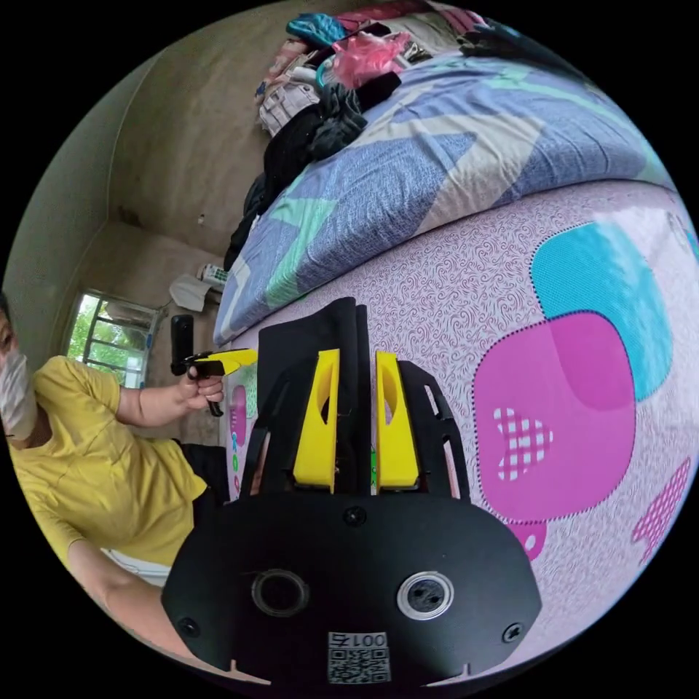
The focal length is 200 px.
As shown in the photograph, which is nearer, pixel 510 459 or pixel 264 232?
pixel 510 459

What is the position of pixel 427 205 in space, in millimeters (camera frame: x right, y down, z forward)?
(73, -146, 160)

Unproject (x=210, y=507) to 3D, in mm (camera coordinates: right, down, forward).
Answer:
(-436, 458, 435)

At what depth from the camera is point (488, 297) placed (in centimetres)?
15.2

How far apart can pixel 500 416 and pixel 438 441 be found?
0.10m

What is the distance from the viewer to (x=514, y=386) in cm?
12.5

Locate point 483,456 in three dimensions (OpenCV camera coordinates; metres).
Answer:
(0.102, 0.077, 0.130)

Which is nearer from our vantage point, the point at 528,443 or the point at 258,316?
the point at 528,443

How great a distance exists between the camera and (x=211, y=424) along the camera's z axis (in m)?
2.10

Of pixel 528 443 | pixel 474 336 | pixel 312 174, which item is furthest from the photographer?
pixel 312 174

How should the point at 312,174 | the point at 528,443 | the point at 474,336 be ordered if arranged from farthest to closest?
the point at 312,174 > the point at 474,336 > the point at 528,443

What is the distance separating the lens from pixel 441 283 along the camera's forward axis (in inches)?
7.28

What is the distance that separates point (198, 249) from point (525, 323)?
3.64 m

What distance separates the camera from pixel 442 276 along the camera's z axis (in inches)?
7.31

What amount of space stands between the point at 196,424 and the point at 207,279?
71.52 inches

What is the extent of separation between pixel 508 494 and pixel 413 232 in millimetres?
263

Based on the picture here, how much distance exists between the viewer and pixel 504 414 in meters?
0.13

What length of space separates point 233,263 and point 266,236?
26.1 centimetres

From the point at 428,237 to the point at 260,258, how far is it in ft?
1.16

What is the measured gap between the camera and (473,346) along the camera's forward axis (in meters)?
0.15

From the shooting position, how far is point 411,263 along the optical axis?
0.21 metres

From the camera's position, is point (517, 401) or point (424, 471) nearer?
point (424, 471)

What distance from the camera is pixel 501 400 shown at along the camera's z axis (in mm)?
131
